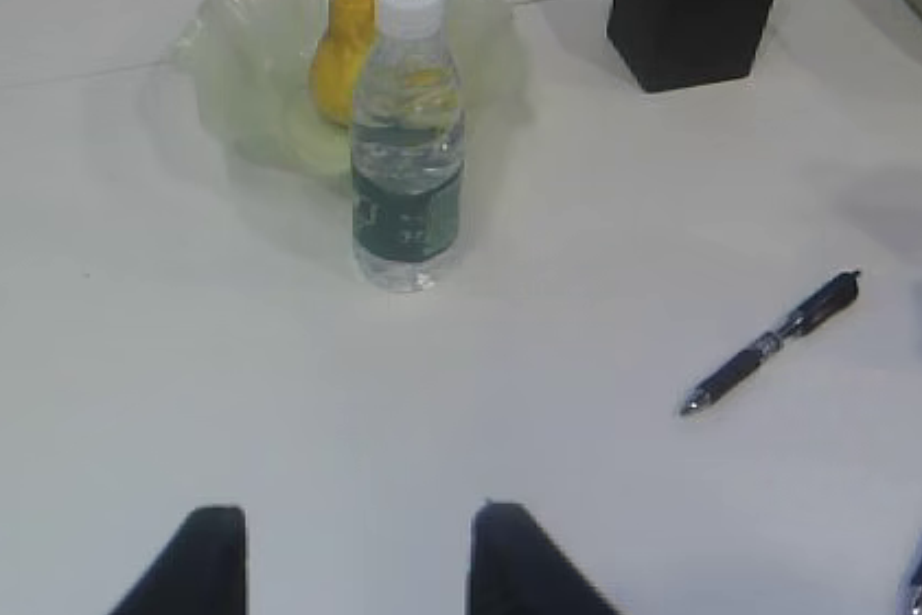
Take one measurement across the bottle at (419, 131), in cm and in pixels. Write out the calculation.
Actual size ~ 5.6 cm
Opposite edges: (351, 131), (463, 131)
Size in the image = 463 - 351 = 112 px
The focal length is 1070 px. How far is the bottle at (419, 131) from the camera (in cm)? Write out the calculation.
Depth = focal length * actual size / size in the image = 1070 * 5.6 / 112 = 53.5 cm
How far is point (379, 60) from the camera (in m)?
0.510
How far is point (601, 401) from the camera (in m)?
0.552
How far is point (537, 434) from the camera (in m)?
0.540
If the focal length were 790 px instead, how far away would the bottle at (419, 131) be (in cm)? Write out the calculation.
Depth = focal length * actual size / size in the image = 790 * 5.6 / 112 = 39.5 cm
